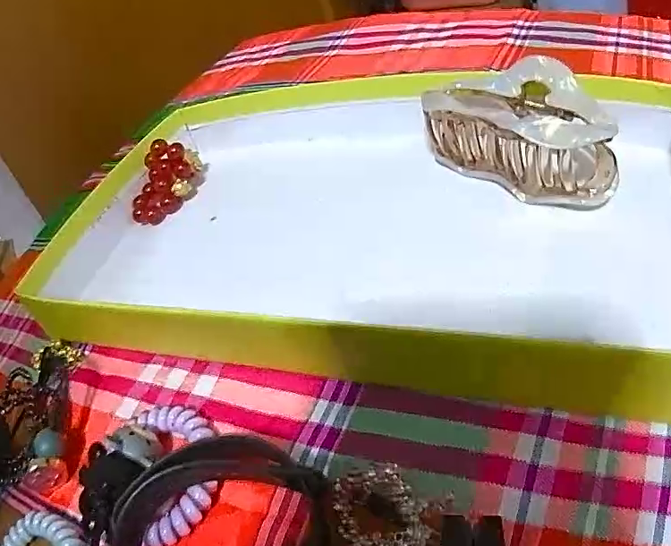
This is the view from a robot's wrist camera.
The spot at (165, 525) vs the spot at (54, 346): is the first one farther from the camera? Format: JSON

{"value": false}

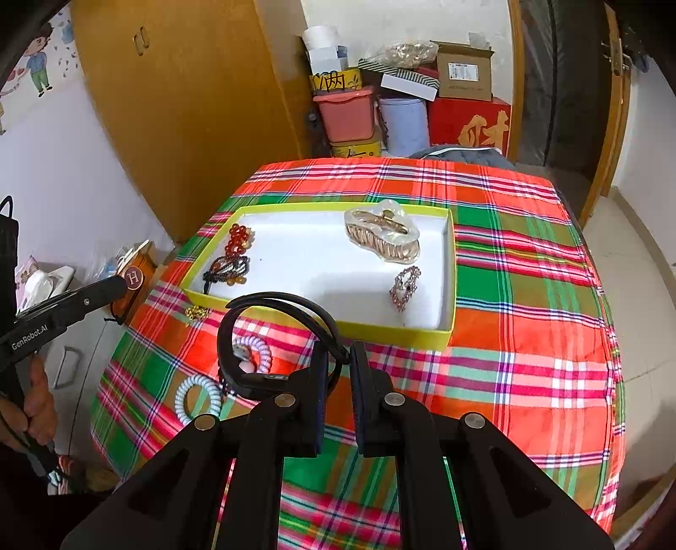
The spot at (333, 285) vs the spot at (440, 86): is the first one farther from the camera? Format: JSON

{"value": false}

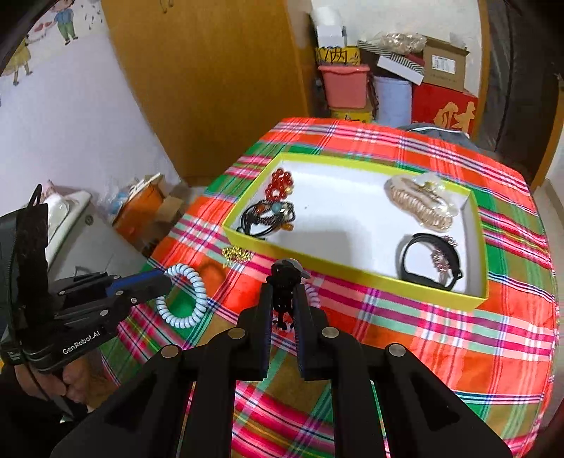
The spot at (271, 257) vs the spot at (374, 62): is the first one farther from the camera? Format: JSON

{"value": false}

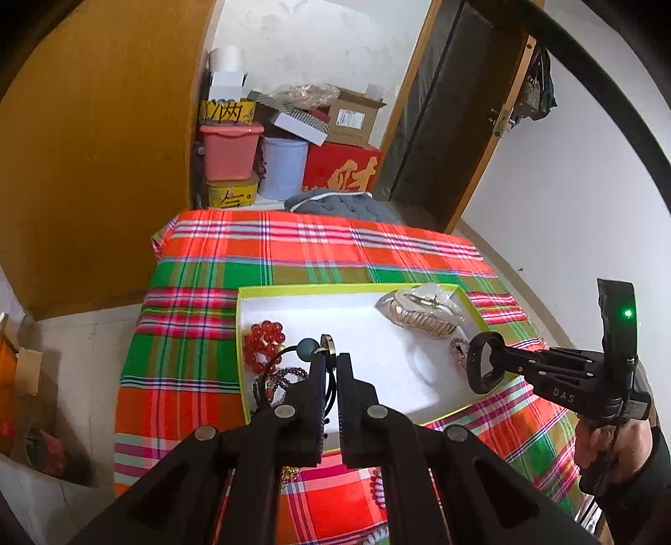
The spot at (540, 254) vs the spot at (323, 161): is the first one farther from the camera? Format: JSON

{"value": true}

